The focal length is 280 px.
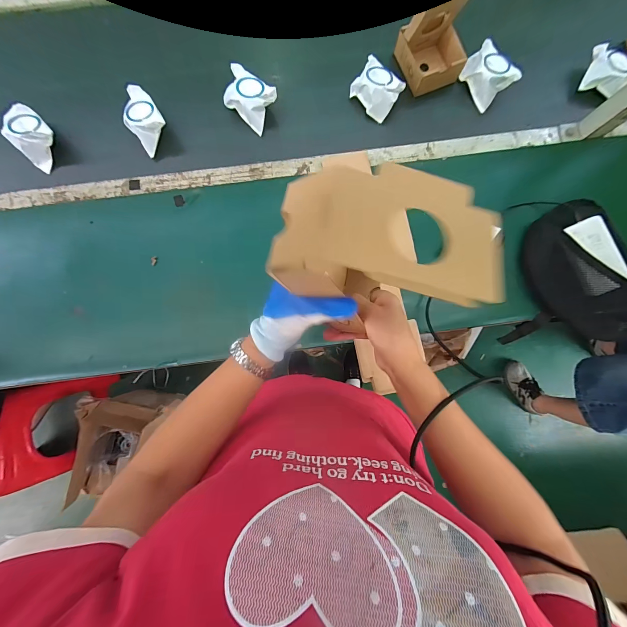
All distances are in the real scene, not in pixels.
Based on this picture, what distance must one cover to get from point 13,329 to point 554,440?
71.57 inches

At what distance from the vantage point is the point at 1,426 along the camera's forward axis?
80.3 cm

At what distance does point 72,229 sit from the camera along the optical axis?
55.9 centimetres

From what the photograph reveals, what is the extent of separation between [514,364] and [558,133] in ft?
3.134

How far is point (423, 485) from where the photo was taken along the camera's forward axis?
9.11 inches

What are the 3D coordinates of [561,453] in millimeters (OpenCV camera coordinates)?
(1052, 594, 1208)

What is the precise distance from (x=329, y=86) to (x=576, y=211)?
0.555m

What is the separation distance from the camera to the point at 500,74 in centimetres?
57.2

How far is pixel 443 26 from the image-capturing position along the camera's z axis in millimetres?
586

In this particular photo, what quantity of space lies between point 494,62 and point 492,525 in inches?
31.52

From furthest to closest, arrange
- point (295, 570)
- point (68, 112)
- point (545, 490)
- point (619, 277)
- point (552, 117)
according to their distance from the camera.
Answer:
point (545, 490) > point (68, 112) > point (552, 117) > point (619, 277) > point (295, 570)

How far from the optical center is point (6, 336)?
0.561 metres

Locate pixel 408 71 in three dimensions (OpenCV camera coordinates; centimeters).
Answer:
(19.7, -50.3, 59.1)

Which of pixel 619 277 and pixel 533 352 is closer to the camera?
pixel 619 277

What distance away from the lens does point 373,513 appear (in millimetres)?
203

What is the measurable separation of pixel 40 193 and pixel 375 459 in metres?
0.768

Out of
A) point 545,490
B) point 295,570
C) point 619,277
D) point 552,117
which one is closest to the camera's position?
point 295,570

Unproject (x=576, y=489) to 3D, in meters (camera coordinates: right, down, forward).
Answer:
(1.106, 0.741, 1.194)

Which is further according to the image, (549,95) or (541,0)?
(541,0)

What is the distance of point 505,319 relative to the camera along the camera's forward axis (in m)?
0.548

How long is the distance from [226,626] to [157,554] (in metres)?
0.061

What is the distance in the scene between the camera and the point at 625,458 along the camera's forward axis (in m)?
1.159

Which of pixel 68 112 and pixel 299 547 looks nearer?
pixel 299 547
